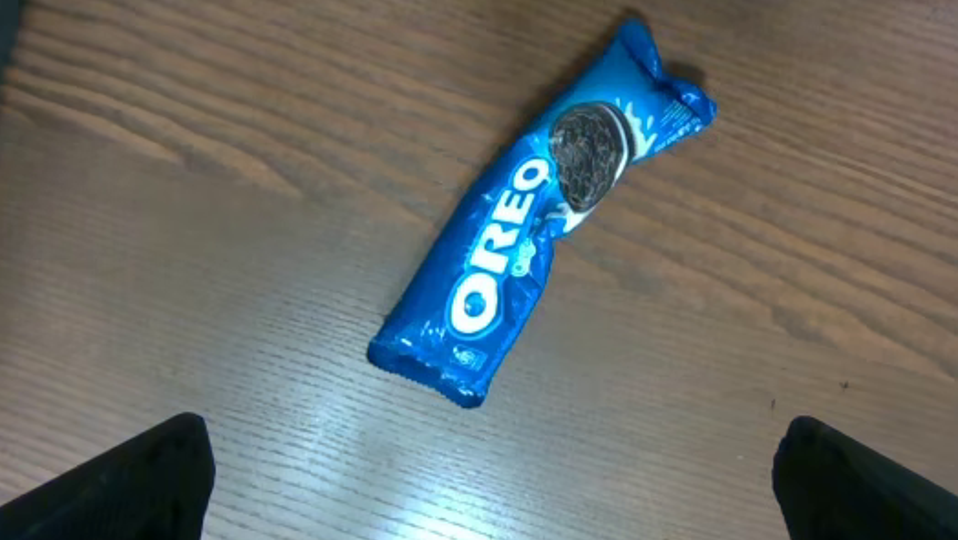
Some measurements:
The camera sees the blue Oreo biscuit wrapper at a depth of 10.5 inches.
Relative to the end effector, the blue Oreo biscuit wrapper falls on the right.
